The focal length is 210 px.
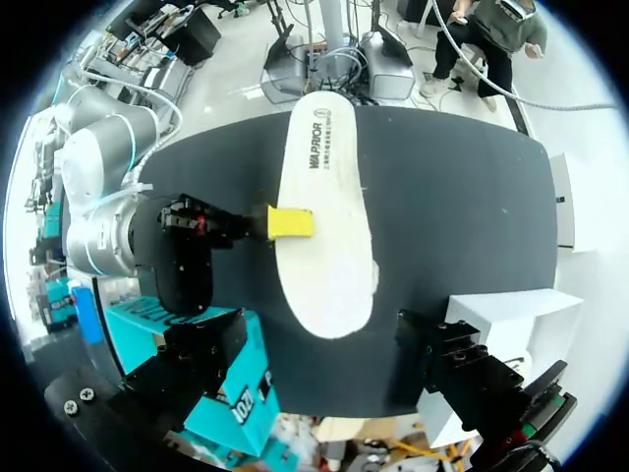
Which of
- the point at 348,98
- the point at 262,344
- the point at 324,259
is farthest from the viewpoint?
the point at 348,98

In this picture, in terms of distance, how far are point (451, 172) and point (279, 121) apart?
34.6 centimetres

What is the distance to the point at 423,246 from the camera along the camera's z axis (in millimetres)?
333

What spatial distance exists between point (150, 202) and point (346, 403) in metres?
0.51

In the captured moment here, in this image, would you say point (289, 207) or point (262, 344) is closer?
point (289, 207)

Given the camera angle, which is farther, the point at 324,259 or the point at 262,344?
the point at 262,344

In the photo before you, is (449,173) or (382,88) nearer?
(449,173)

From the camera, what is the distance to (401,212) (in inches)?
13.23

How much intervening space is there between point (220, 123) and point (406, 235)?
4.646 ft

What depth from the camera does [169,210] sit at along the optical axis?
4.84 inches

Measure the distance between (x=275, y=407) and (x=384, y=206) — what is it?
49.7 centimetres

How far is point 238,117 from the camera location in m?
1.12

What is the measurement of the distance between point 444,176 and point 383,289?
0.24m

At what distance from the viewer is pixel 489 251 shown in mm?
313

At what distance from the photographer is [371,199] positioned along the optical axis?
0.34 metres

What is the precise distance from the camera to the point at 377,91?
0.86m

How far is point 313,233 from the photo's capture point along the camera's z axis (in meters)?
0.18

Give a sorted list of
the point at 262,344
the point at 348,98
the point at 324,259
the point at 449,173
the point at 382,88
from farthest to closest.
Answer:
the point at 348,98
the point at 382,88
the point at 262,344
the point at 449,173
the point at 324,259

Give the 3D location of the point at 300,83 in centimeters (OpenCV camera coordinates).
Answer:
(-10.4, -80.5, 82.6)

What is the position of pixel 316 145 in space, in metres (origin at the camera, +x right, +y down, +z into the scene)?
(-0.003, -0.092, 0.182)

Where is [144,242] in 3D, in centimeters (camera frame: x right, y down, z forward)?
(-16.2, 0.0, 14.1)

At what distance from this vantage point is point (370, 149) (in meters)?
0.34

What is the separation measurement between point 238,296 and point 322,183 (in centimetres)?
30.5
